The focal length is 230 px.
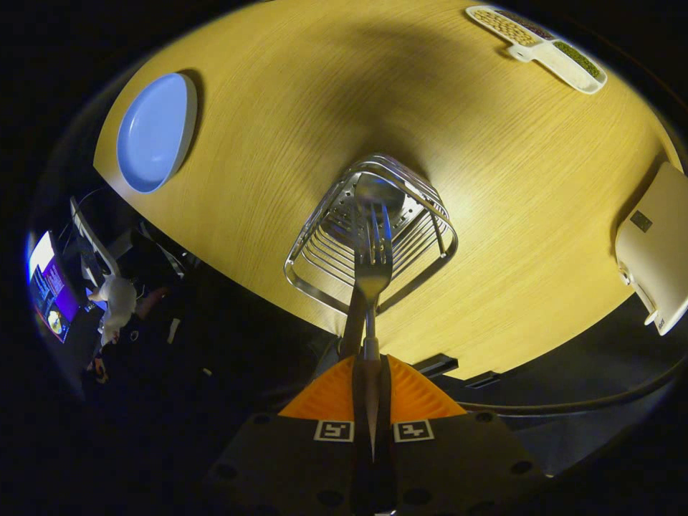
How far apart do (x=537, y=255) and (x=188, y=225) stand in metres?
0.434

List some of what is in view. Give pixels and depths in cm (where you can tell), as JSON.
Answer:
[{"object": "wooden table", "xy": [484, 186], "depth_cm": 16.6}, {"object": "blue plate", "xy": [154, 133]}, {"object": "wire cutlery holder", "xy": [414, 228]}, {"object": "spoon", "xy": [375, 193]}, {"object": "fork", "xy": [373, 261]}, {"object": "lit screen", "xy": [49, 287]}]

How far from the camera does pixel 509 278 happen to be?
0.210 m

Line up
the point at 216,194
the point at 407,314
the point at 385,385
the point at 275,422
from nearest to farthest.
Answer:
1. the point at 275,422
2. the point at 385,385
3. the point at 216,194
4. the point at 407,314

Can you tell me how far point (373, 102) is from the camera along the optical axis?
0.482 ft

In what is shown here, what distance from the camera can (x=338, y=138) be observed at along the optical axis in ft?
0.570

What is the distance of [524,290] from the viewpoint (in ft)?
0.697

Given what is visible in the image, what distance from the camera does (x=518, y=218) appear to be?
17.2 centimetres

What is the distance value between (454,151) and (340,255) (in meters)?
0.157

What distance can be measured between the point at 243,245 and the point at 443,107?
267 millimetres

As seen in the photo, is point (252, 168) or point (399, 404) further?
point (252, 168)

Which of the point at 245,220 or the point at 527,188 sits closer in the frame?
the point at 527,188

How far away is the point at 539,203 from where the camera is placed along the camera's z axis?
155mm

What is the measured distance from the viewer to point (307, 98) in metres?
0.154

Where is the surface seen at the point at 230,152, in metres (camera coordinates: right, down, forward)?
(-0.120, -0.124, 0.198)

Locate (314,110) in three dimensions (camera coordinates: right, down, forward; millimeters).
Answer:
(-30, -143, 161)

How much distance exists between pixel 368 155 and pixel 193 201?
0.224 meters

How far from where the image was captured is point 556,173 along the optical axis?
0.433 feet
